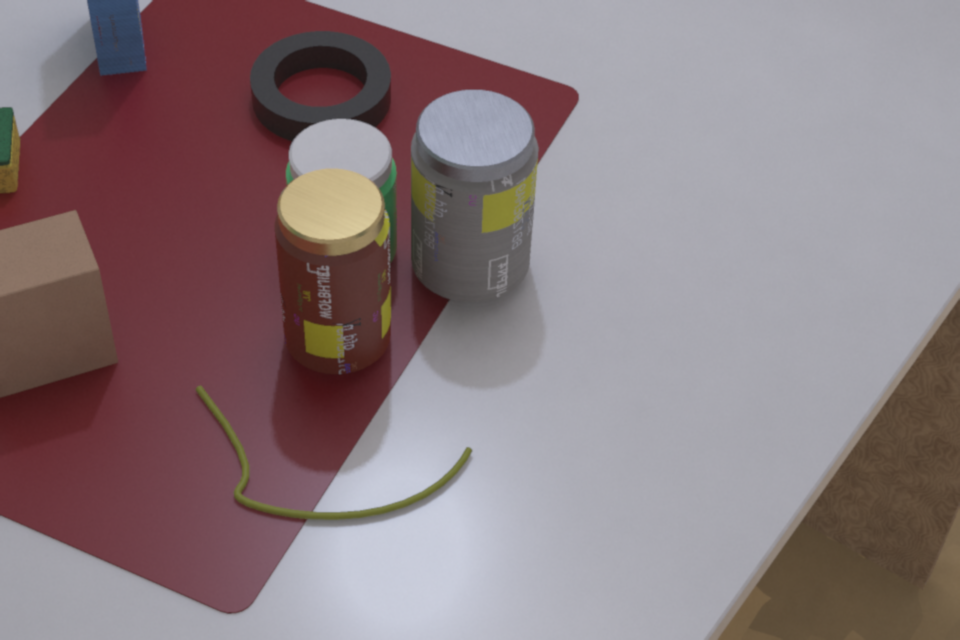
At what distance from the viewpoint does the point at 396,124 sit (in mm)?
1359

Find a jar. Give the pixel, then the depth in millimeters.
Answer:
(334,270), 1096 millimeters

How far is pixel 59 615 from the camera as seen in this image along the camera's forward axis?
105.0cm

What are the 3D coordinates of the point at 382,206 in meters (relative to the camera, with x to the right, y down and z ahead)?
(-0.064, -0.075, 1.104)

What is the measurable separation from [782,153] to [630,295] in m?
0.207

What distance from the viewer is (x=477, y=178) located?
1136 mm

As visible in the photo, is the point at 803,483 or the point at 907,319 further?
the point at 907,319

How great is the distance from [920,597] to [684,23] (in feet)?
3.365

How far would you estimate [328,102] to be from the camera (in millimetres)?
1374

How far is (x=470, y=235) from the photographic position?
1.173 m

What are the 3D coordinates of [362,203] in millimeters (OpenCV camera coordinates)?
(-78, -77, 1104)

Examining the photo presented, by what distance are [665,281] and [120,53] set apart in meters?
0.489

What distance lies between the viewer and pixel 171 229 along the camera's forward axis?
1.273m

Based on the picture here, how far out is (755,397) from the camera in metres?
1.183

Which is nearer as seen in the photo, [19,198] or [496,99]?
[496,99]

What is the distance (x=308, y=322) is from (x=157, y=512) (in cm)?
16.2

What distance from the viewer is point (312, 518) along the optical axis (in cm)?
109.9

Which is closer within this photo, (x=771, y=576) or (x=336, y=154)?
(x=336, y=154)
